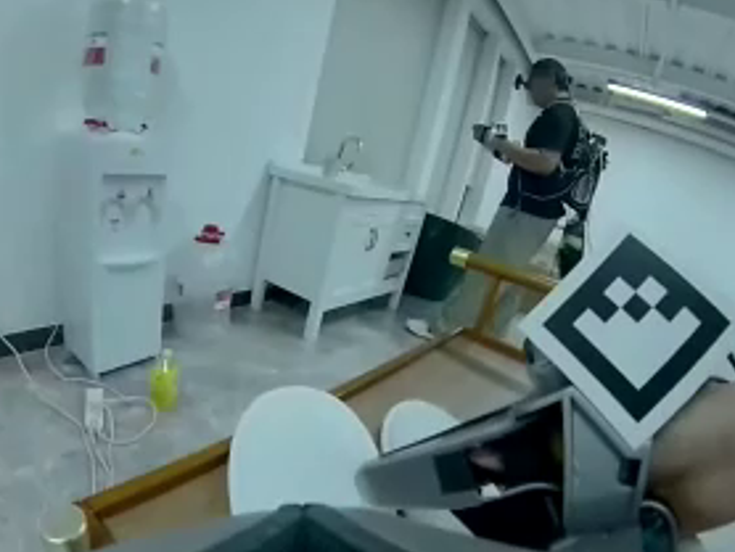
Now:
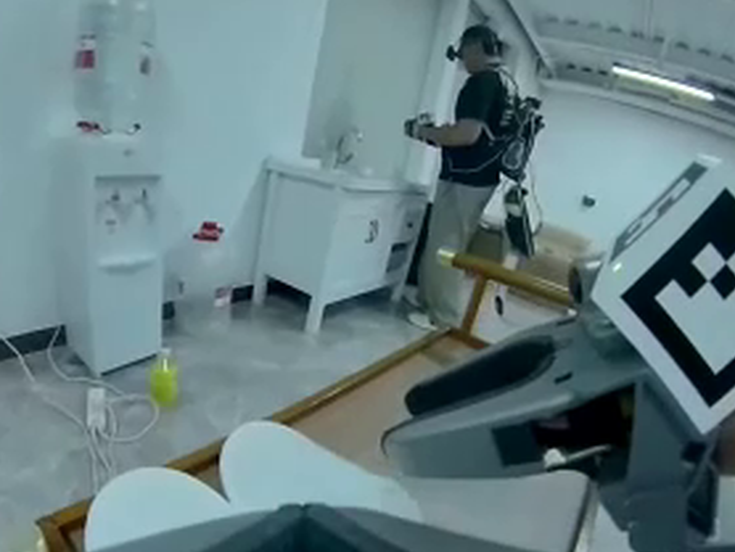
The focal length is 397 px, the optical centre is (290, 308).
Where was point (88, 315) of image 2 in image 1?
[88, 314]
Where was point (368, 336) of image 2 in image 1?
[365, 344]
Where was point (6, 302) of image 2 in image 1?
[4, 299]
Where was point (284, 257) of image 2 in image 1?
[283, 262]
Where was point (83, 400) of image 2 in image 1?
[80, 400]
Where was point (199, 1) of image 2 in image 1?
[209, 5]
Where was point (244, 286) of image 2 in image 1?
[243, 291]
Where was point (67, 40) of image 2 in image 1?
[77, 37]
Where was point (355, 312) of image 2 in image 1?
[353, 320]
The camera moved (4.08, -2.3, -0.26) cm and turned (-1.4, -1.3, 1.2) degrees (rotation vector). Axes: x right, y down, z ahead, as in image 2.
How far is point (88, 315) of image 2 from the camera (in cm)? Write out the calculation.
Match in image 1: (88, 314)
Lens distortion: too large to triangulate
Depth by eye ≈ 131.3 cm
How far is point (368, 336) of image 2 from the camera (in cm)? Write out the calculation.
Match in image 1: (365, 344)
Lens distortion: small
Corrected for the turn = (365, 344) rotated by (1.4, 1.3, -1.2) degrees = (375, 333)
Parallax in x = 375 − 368 = 7 px, too small to triangulate
Depth by eye ≈ 210.6 cm
